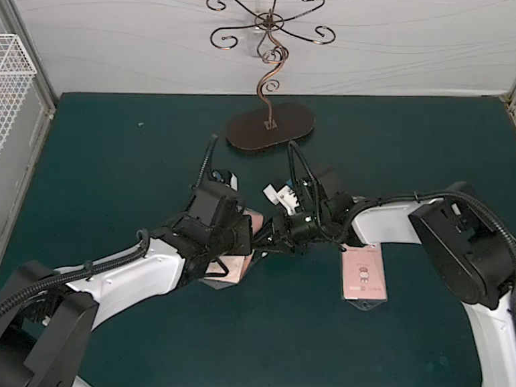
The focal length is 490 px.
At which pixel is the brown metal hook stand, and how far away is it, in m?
(263, 129), 1.159 m
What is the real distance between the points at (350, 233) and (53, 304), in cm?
45.2
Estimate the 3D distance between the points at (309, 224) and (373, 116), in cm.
42.2
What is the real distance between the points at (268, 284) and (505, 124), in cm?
72.9
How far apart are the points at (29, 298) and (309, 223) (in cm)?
51.7
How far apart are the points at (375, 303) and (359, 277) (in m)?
0.057
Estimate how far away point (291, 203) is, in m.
0.952
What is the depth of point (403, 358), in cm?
84.3
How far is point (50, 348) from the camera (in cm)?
44.5
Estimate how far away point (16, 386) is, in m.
0.438
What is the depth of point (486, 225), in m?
0.597
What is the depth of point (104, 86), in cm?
123.3
